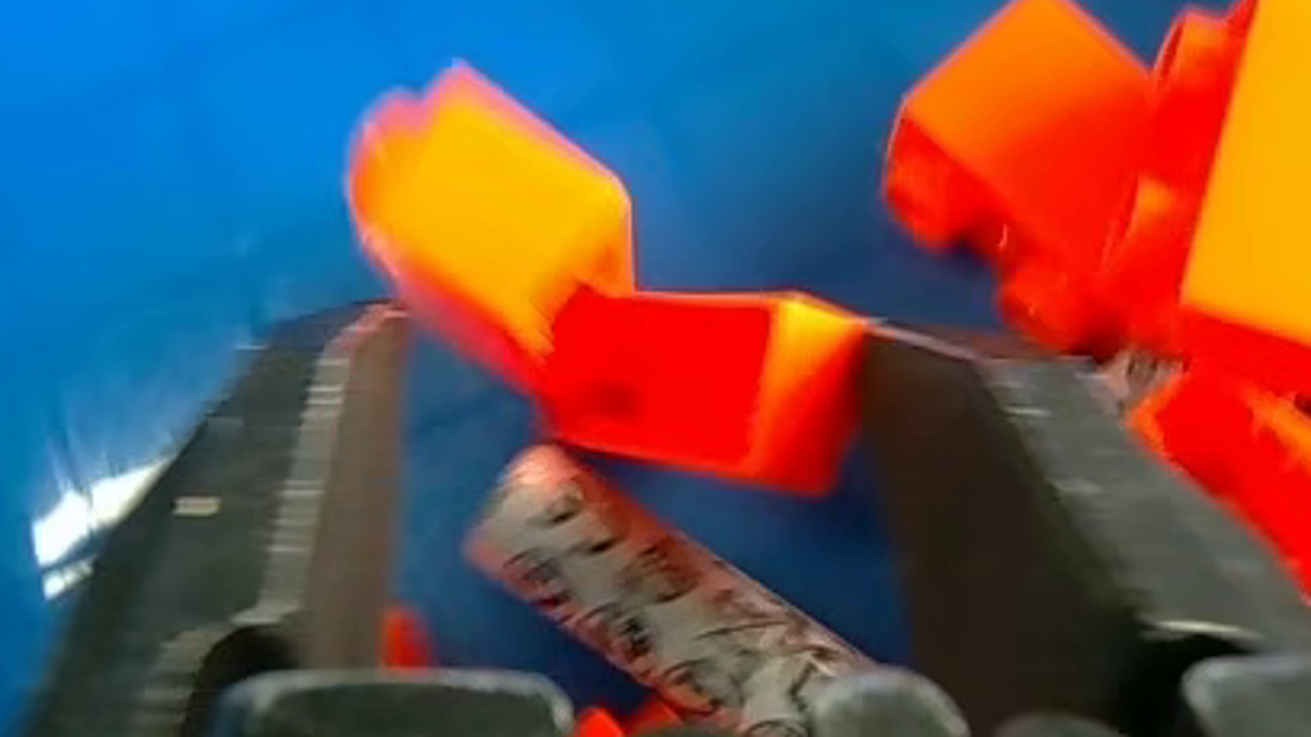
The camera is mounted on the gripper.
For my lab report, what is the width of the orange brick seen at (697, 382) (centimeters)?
1.5 centimeters.
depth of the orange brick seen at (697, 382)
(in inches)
4.1 inches.
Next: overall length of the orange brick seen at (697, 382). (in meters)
0.028 meters.
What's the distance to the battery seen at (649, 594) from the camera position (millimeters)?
112 millimeters.
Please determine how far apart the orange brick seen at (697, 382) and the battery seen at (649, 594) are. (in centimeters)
2.1 centimeters.
